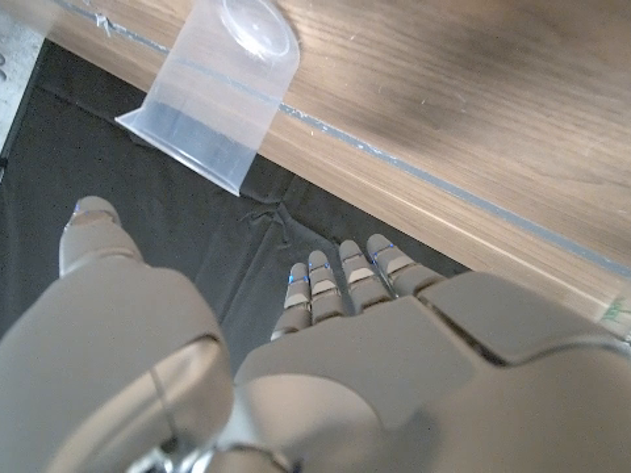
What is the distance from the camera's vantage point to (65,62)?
0.722 m

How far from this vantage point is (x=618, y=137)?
136 mm

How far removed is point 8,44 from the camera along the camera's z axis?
0.696 m

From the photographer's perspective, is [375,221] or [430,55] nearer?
[430,55]

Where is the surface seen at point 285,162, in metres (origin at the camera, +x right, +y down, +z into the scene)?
(-0.055, -0.119, 0.512)

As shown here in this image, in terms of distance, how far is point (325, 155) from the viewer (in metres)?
0.365

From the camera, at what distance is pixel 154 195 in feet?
2.034

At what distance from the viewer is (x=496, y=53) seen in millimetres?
127

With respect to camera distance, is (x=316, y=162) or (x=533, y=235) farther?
(x=316, y=162)

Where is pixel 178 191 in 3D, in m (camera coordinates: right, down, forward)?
(-0.300, -0.090, 0.609)

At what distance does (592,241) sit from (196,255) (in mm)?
569

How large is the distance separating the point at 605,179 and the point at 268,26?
19.5cm

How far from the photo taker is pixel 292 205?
1.822 ft

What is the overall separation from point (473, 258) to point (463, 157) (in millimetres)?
271

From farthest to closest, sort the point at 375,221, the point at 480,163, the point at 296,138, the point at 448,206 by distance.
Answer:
the point at 375,221 → the point at 296,138 → the point at 448,206 → the point at 480,163

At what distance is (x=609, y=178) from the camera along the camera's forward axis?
16.1cm

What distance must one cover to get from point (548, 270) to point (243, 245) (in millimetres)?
451

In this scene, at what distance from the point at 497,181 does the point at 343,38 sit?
13.8 centimetres

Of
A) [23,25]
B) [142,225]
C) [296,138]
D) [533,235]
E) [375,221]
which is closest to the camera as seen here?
[533,235]

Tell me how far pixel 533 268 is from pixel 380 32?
310mm

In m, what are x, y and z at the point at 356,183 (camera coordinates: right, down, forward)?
(0.052, -0.065, 0.399)

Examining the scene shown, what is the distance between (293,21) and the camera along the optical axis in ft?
0.553

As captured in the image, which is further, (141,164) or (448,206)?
(141,164)
